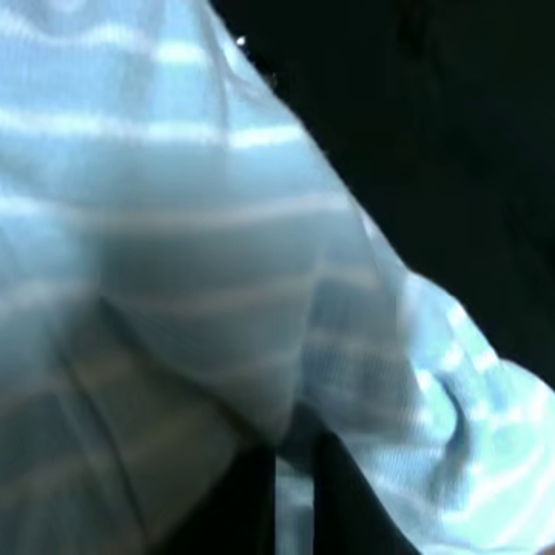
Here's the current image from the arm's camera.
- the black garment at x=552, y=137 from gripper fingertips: 4 inches
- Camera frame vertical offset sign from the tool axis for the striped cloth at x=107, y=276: Up
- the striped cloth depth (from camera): 4 inches
